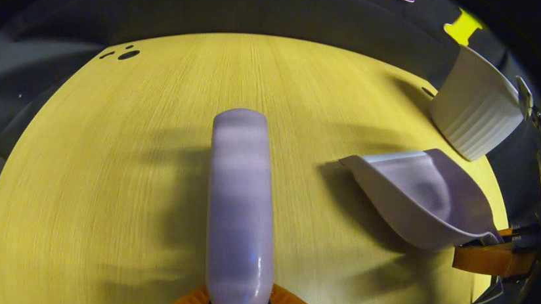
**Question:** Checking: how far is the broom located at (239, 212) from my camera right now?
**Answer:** 10.7 centimeters

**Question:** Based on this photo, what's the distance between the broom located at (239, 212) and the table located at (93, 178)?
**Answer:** 17.6 centimeters

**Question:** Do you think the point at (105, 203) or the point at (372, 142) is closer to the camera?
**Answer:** the point at (105, 203)

